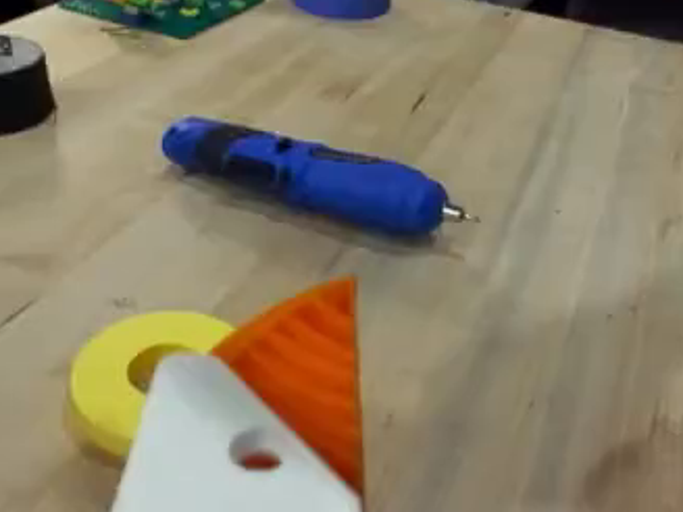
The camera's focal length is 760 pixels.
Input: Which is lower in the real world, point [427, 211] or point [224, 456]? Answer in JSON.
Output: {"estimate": "point [427, 211]"}
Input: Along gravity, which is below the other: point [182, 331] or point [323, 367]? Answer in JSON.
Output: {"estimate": "point [182, 331]"}
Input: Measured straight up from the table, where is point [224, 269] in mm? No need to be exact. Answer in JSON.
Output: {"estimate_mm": 0}
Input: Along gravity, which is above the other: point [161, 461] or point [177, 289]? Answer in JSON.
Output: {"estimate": "point [161, 461]"}
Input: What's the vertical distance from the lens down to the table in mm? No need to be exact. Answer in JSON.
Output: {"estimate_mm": 282}
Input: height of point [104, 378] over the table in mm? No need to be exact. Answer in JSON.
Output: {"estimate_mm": 16}
